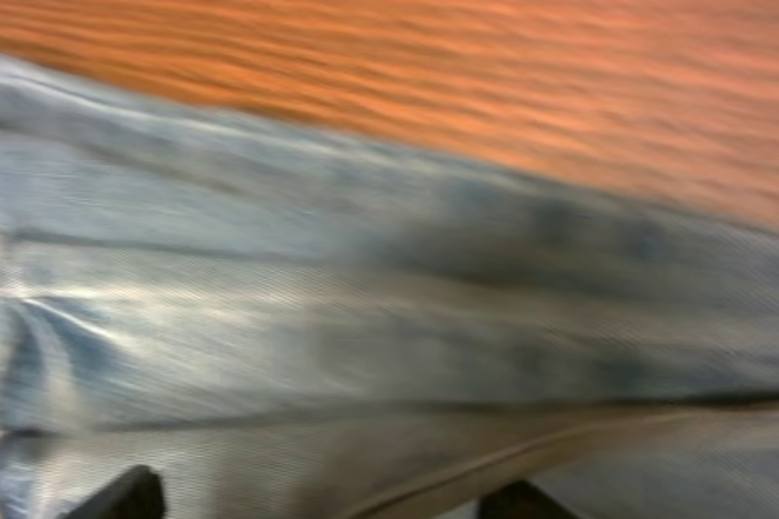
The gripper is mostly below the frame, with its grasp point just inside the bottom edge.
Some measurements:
The denim appears at a camera distance of 0.138 m.
The end effector points straight at the denim after shifting 0.005 m to the right and 0.008 m up.
